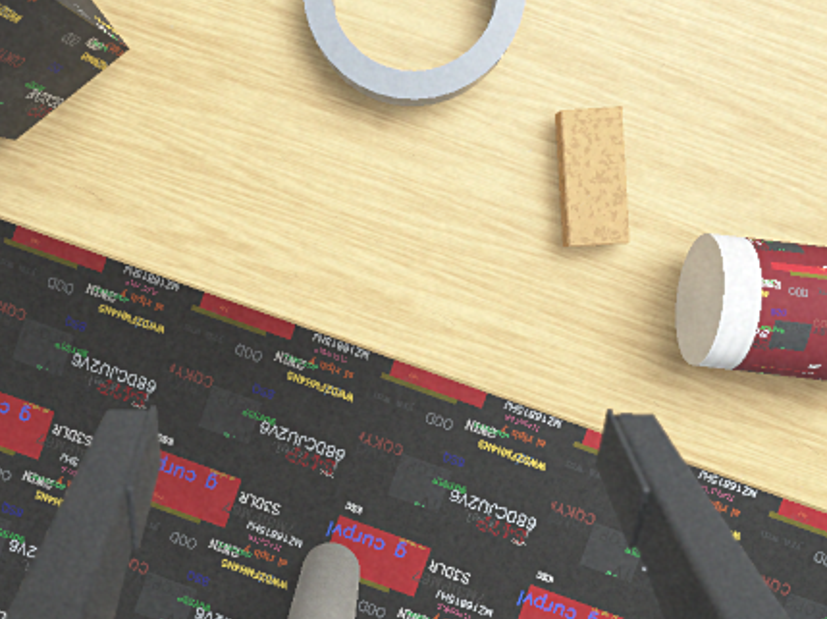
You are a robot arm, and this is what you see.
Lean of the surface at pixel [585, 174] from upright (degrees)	90
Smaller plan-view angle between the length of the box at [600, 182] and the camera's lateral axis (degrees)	87
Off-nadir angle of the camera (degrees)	6
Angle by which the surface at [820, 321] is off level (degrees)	4
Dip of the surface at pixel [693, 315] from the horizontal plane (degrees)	90
